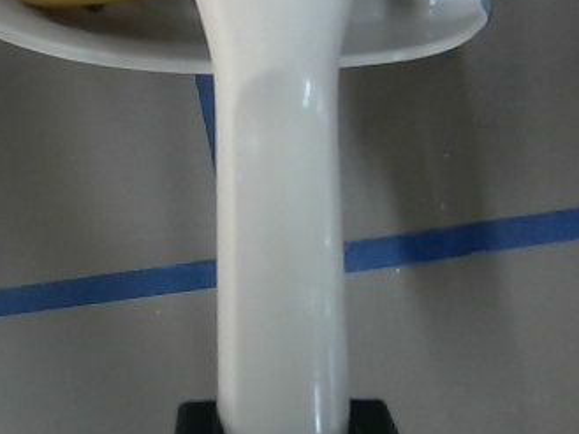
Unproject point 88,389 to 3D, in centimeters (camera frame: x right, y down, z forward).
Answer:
(-6.9, 5.9, 27.9)

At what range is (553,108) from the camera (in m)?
0.235

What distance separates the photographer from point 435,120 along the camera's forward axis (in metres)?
0.240

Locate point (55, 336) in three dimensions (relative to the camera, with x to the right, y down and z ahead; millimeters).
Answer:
(-79, 41, 275)

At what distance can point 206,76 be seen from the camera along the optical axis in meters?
0.243

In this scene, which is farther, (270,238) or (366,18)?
(366,18)

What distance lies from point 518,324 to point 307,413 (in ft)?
0.432

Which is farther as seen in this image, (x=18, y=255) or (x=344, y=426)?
(x=18, y=255)

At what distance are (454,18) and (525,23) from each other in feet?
0.063

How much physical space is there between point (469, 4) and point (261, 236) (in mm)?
119

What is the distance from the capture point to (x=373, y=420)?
149mm

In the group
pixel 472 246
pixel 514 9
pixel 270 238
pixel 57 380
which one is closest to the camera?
pixel 270 238

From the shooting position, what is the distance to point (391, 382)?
26.6 cm

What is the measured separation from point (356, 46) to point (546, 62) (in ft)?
0.173

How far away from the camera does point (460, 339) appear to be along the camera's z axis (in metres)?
0.259

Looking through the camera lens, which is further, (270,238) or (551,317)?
(551,317)

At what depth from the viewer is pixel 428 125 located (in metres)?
0.240

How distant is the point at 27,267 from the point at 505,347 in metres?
0.155

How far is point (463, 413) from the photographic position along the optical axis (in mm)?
267

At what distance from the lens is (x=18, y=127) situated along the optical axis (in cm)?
25.4

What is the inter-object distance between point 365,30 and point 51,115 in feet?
0.330

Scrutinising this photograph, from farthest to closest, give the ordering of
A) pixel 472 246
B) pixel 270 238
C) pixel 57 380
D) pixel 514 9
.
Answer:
pixel 57 380
pixel 472 246
pixel 514 9
pixel 270 238

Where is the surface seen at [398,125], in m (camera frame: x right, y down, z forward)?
(0.032, -0.027, 0.241)
